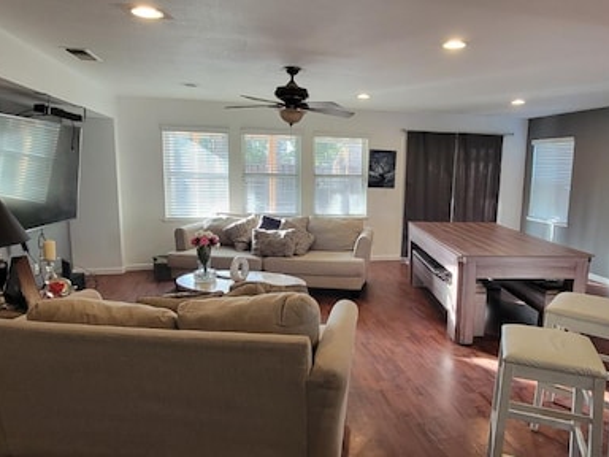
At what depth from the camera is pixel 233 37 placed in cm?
286

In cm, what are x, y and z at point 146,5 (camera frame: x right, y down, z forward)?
(-79, -114, 235)

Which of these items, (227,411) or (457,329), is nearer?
(227,411)

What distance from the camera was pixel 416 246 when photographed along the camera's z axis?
5.24 m

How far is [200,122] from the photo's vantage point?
6012 mm

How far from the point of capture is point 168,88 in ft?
16.4

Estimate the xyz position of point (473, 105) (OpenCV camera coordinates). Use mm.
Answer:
(2176, -1576, 5459)

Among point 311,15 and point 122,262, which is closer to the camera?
point 311,15

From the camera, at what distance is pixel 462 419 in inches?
95.7

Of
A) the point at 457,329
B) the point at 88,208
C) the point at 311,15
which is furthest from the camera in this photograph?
the point at 88,208

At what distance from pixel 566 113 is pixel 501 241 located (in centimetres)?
317

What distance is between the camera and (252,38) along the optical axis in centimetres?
287

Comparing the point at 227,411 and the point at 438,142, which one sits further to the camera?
the point at 438,142

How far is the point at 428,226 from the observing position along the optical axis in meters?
5.00

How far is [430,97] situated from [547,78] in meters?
1.49

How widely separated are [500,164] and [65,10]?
19.5ft

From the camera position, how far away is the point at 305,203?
639 centimetres

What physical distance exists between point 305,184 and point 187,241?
6.28 feet

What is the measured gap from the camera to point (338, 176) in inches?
253

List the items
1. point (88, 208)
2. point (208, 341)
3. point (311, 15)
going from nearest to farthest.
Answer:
point (208, 341) < point (311, 15) < point (88, 208)

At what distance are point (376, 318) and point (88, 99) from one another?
3.60 m

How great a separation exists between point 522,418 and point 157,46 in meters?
3.16

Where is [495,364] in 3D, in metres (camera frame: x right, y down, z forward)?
(1.42, 1.00, 3.13)
